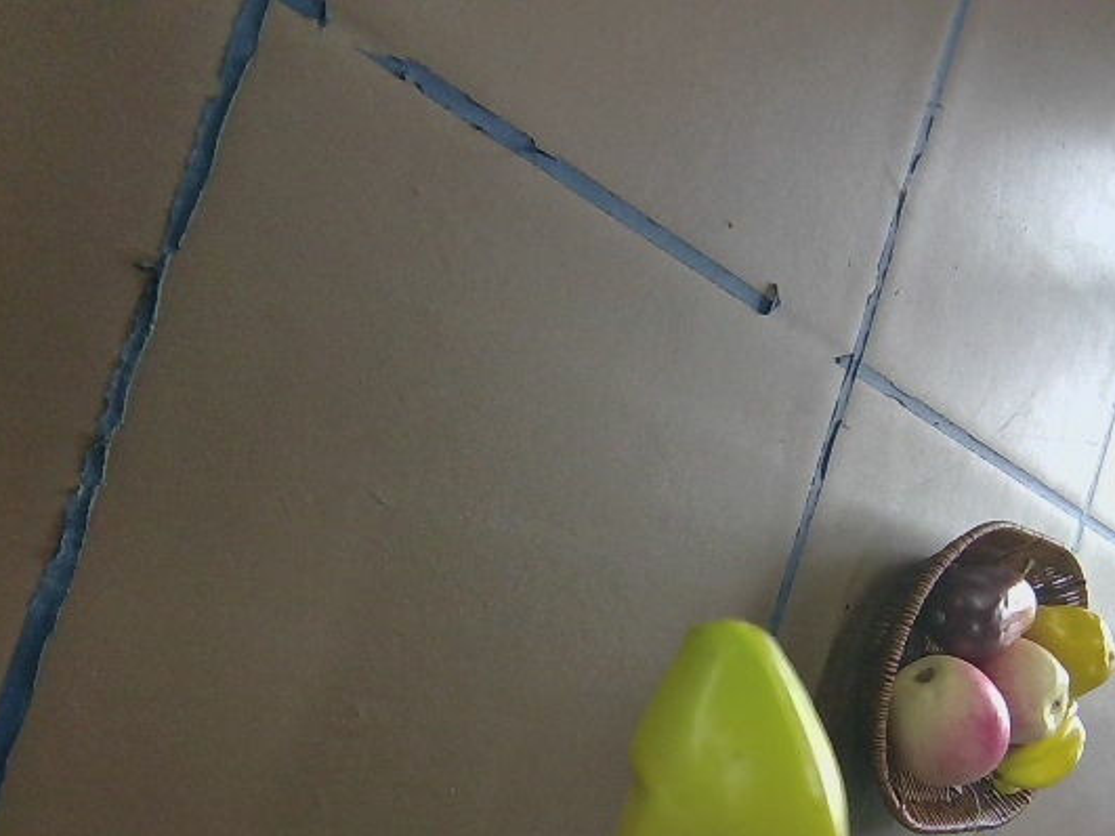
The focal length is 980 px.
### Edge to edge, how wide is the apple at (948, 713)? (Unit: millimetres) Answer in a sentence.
Width-wise, the apple at (948, 713) comes in at 77 millimetres.

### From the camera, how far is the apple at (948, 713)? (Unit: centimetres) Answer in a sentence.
The distance between the lens and the apple at (948, 713) is 62 centimetres.

